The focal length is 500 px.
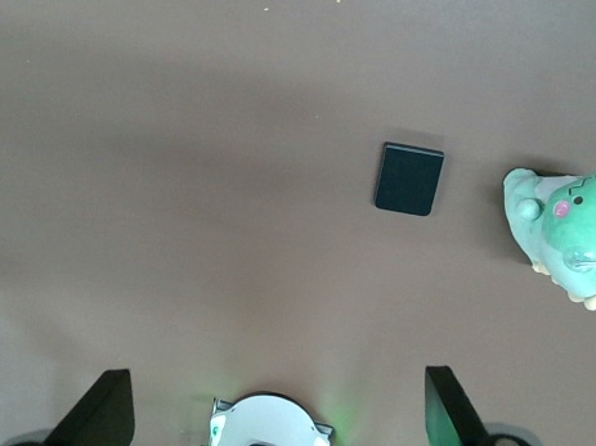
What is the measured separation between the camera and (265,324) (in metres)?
0.724

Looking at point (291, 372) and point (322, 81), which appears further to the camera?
point (291, 372)

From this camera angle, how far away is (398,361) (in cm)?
71.8

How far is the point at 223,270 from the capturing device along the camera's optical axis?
2.293ft

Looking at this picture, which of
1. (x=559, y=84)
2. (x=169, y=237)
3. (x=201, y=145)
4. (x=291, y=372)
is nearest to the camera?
(x=559, y=84)

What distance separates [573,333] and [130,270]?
0.617 metres

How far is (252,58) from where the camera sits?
0.586 metres

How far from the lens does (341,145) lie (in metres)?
0.612

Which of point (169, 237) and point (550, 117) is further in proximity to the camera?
point (169, 237)

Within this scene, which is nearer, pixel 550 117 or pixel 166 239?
pixel 550 117

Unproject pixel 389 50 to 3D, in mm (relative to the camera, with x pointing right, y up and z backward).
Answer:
(106, 199, -562)

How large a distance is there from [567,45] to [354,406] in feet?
1.858

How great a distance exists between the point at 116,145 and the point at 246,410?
1.406ft

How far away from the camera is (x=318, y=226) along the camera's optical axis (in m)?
0.656

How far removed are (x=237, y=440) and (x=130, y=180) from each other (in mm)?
394

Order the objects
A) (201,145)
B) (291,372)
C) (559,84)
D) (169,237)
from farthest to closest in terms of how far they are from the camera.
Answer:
(291,372), (169,237), (201,145), (559,84)

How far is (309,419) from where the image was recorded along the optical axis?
77.0cm

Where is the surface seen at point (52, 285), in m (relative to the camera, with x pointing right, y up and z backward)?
(-0.362, -0.092, -0.746)

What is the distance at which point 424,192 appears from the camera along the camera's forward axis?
2.007 feet

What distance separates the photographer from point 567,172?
1.925ft

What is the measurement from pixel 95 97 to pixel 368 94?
0.343m

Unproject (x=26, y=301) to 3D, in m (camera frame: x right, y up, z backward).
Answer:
(-0.409, -0.118, -0.764)

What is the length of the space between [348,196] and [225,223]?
0.168m
